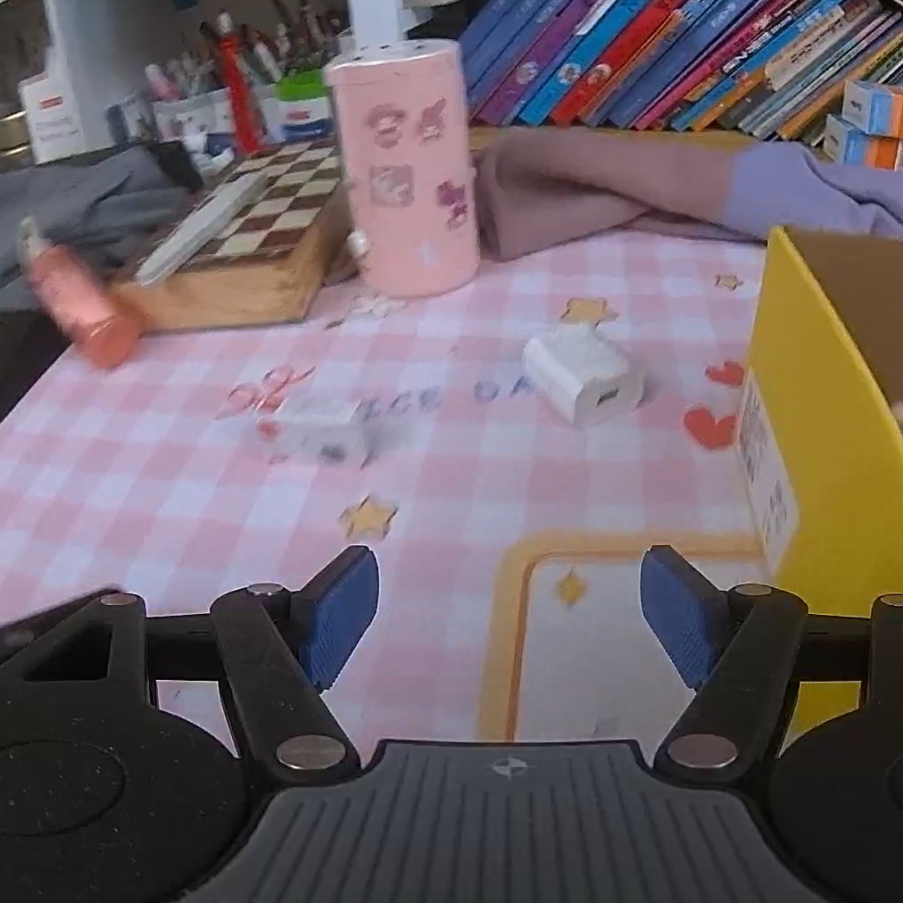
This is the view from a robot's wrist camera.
Suppose the white charger plug gets flicked horizontally so it leaves the picture as soon as possible. Does it go right or left? -> Right
If I flick the white charger plug sideways toward whichever left-or-right border of the image is closest, does it go left or right? -> Right
